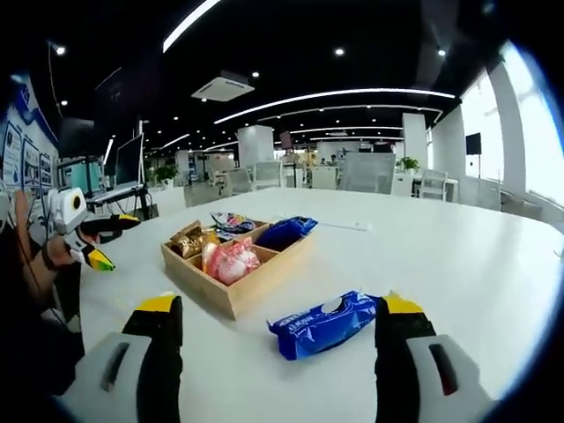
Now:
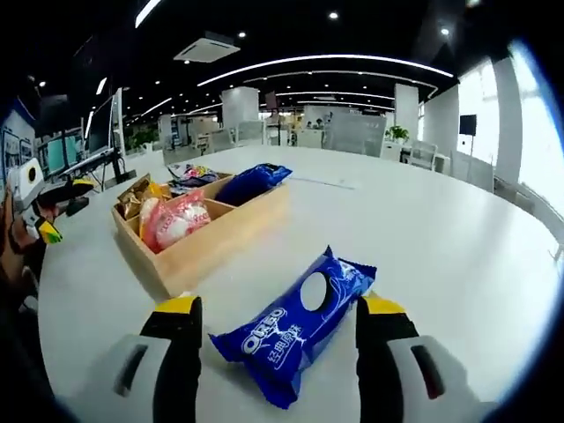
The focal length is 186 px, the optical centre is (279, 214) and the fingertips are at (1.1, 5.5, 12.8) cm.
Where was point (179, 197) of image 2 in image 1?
[229, 243]
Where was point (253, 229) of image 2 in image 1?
[291, 269]
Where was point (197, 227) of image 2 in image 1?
[253, 268]
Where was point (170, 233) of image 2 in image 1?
[233, 271]
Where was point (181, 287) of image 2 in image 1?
[241, 310]
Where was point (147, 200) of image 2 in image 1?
[206, 245]
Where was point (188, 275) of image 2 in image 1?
[246, 302]
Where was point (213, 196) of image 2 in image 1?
[255, 241]
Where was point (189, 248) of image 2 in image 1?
[248, 283]
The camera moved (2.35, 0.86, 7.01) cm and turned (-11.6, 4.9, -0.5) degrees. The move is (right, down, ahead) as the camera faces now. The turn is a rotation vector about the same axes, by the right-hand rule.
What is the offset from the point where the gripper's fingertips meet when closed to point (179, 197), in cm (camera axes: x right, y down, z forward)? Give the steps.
In image 1: (229, 243)
Lens distortion: too large to triangulate
Depth ≈ 22.0 cm
Right of the camera ≈ -13.3 cm
Down from the camera ≈ -2.3 cm
From the fingertips = (right, down, depth) - fingertips = (-13.3, -2.3, 22.0) - (1.1, 5.5, 12.8) = (-14.4, -7.8, 9.2) cm
Is that point where the fingertips would close? no
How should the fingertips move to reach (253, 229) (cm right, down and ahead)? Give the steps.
In image 1: (291, 269)
Lens distortion: small
With the camera's turn undone = (291, 269) rotated by (11.6, -4.9, 0.5) degrees = (275, 230)
Shift in x = 275 - 253 = 22 px
Pixels from centre = 275 - 279 = -4 px
Depth = (focal length × move right - pixels from centre × move ahead) / shift = (186 × 2.35 - (-4) × 7.01) / 22 = (437.1 - (-28.04)) / 22 = 465.14 / 22 = 21.1 cm
Right of the camera = (x - centre x) × depth / focal length = (253 - 279) × 21.1 / 186 = -2.9 cm
Down from the camera = (y - centre y) × depth / focal length = (229 - 214) × 21.1 / 186 = 1.7 cm
From the fingertips = (right, down, depth) - fingertips = (-2.9, 1.7, 21.1) - (1.1, 5.5, 12.8) = (-4.0, -3.8, 8.3) cm
Is that point where the fingertips would close? no
